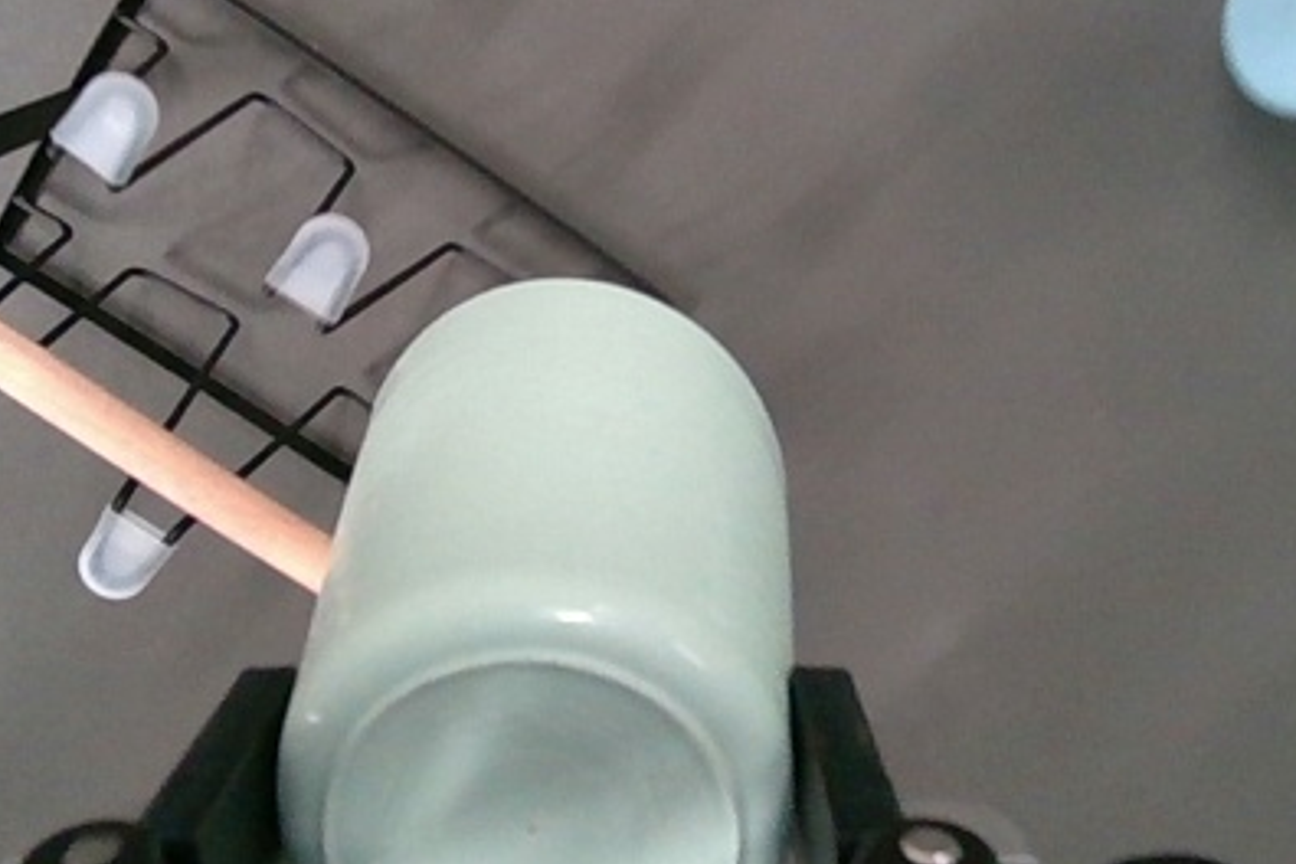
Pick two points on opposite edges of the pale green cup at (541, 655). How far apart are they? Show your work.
Physical span ≈ 5.3 cm
Edge pixels: (304, 650), (788, 661)
Apparent span = √((788 − 304)² + (661 − 650)²) = 484 px
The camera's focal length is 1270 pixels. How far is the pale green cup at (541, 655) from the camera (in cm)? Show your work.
Distance = focal length × physical span ÷ apparent span = 1270 × 5.3 ÷ 484 = 13.9 cm
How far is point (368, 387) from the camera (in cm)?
48.4
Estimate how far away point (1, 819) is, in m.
0.54
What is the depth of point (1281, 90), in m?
0.43
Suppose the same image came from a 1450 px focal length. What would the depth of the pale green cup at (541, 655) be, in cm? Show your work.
Distance = focal length × physical span ÷ apparent span = 1450 × 5.3 ÷ 484 = 15.9 cm
